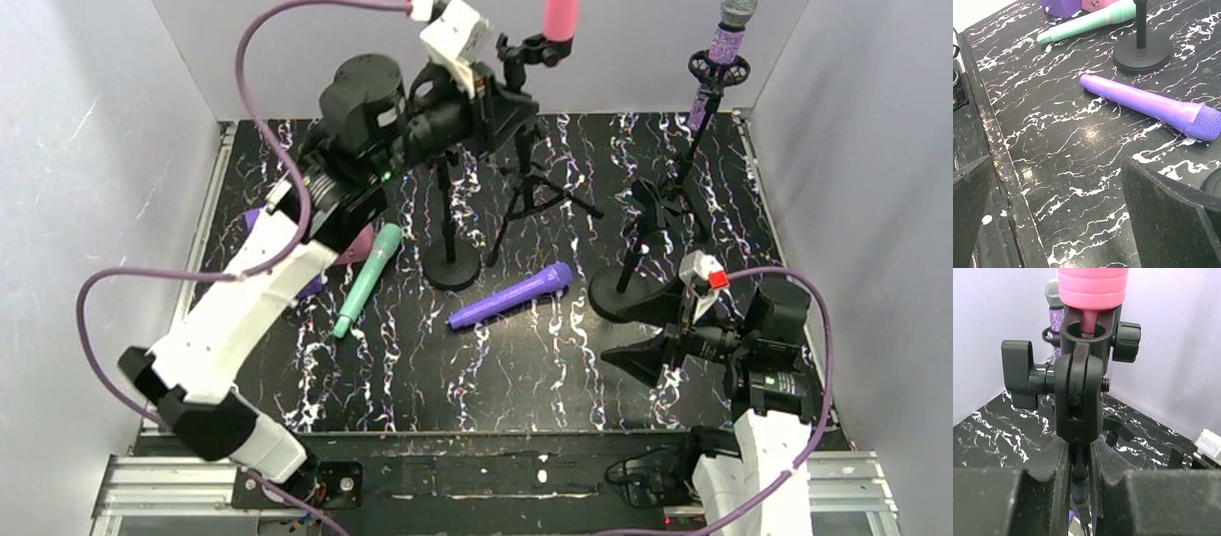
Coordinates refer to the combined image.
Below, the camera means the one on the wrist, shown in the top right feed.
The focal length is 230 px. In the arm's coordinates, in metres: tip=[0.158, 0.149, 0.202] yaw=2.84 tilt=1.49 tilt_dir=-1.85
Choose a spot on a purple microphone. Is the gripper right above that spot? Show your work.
Purple microphone: at (1150, 106)
Going straight down, the gripper lands at: (1098, 227)
Offset right in the image ≈ 0.099 m
Offset up in the image ≈ 0.156 m
Image right, in the arm's axes = (cos(yaw), sin(yaw)) = (cos(2.84), sin(2.84)) = (-0.955, 0.297)
Image up, in the arm's axes = (-sin(yaw), cos(yaw)) = (-0.297, -0.955)
Move = offset right * image right + offset up * image up = 0.099 * (-0.955, 0.297) + 0.156 * (-0.297, -0.955) = (-0.141, -0.120) m
Target = tip + move = (0.158, 0.149) + (-0.141, -0.120) = (0.017, 0.029) m
Length of the move = sqrt((-0.141)^2 + (-0.120)^2) = 0.185 m
Lined up (within 0.02 m)? 0.185 >= 0.02, so no
